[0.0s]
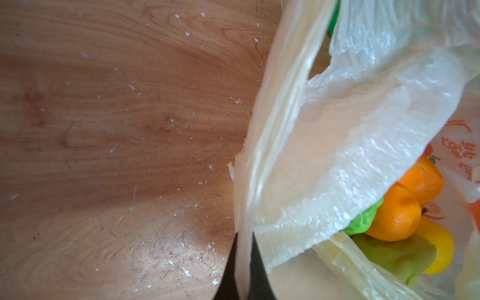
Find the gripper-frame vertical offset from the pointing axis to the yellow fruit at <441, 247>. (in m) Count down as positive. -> 0.10
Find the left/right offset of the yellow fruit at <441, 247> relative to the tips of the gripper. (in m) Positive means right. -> 0.23
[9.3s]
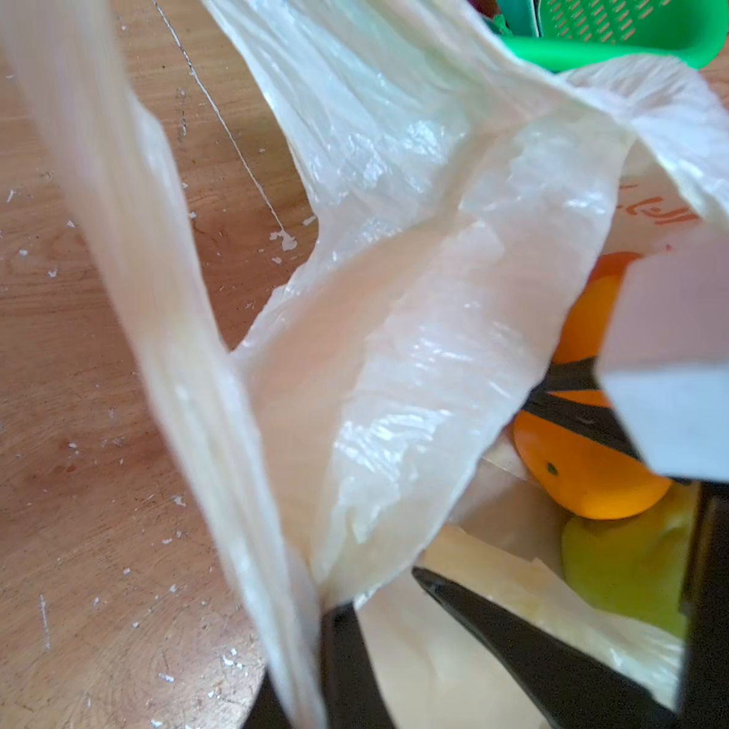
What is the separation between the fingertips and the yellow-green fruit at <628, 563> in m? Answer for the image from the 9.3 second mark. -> 0.20
